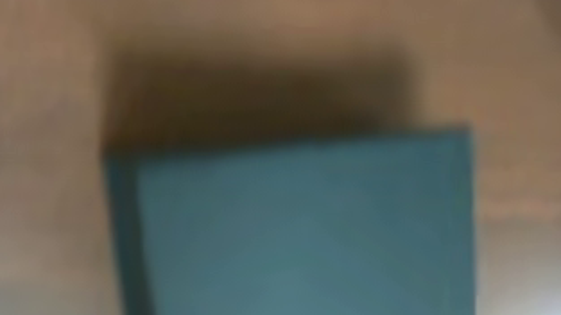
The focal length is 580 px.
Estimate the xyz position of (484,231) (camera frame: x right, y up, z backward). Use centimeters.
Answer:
(17.0, -6.2, -47.2)

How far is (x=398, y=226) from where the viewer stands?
32.9 cm

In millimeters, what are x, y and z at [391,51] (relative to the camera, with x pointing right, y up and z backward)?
(80, 76, -423)

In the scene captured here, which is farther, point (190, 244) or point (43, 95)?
point (43, 95)

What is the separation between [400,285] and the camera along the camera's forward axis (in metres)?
0.33

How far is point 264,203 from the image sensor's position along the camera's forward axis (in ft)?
0.95

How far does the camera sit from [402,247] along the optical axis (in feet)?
1.08

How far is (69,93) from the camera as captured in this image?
327mm

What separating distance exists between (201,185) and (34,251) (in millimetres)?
113

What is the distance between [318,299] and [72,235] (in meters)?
0.14

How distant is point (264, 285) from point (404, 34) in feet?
0.75

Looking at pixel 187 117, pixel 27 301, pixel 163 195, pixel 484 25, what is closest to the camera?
pixel 163 195

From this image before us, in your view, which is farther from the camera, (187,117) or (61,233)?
(187,117)

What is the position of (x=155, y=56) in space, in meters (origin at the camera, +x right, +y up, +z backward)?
(-0.071, 0.057, -0.348)

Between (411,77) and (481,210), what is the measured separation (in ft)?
0.42

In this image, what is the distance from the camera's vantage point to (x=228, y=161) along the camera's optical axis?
0.28 m

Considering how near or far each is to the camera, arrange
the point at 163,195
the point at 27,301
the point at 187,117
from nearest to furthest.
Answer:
the point at 163,195 < the point at 27,301 < the point at 187,117

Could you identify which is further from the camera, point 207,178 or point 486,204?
point 486,204

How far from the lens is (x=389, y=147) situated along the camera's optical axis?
324 millimetres

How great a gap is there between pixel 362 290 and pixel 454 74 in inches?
8.29

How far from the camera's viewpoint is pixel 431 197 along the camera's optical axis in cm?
33.8

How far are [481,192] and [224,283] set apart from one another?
270 mm

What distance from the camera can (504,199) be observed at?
0.48m
